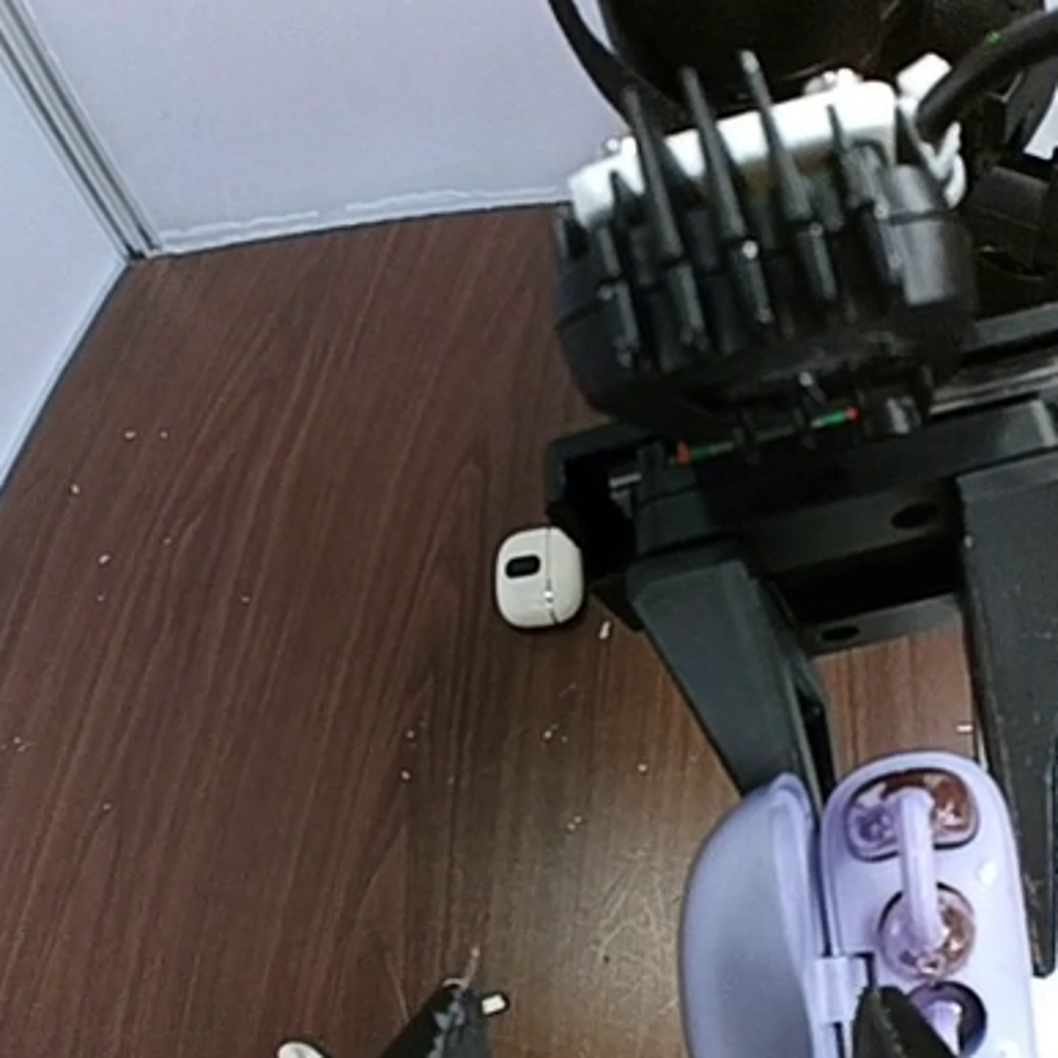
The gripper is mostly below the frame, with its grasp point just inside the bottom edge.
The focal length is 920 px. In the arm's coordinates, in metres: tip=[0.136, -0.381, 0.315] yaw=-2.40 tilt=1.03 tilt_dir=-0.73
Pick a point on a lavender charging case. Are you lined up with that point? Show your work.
Lavender charging case: at (779, 936)
Going straight down, the gripper lands at: (688, 1042)
Offset right in the picture ≈ 0.011 m
Offset up in the picture ≈ 0.013 m
Picture right, in the arm's axes = (cos(yaw), sin(yaw)) = (cos(-2.40), sin(-2.40)) = (-0.737, -0.675)
Picture up, in the arm's axes = (-sin(yaw), cos(yaw)) = (0.675, -0.737)
Move = offset right × picture right + offset up × picture up = 0.011 × (-0.737, -0.675) + 0.013 × (0.675, -0.737) = (0.001, -0.017) m
Target = tip + move = (0.136, -0.381) + (0.001, -0.017) = (0.137, -0.398) m
Distance to move = √(0.001² + (-0.017)²) = 0.017 m
Lined up (within 0.02 m)? 0.017 < 0.02, so yes
